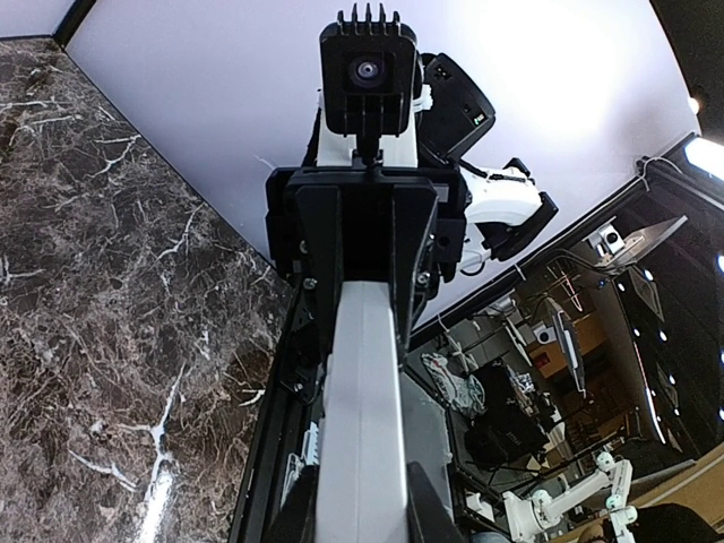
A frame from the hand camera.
1. hey which is further back, pixel (69, 251) or the remote @ (364, 385)
Probably pixel (69, 251).
2. what depth is pixel (529, 137) at
[cm]
About 64.8 centimeters from the camera.
3. Can you see whether pixel (671, 408) or pixel (259, 92) is farther from the camera?
The farther one is pixel (671, 408).
4. Is pixel (433, 318) out past 40 centimeters from the camera?
yes
5. Estimate how far from the lens pixel (48, 216) is. [cm]
Its depth is about 35.0 centimeters.
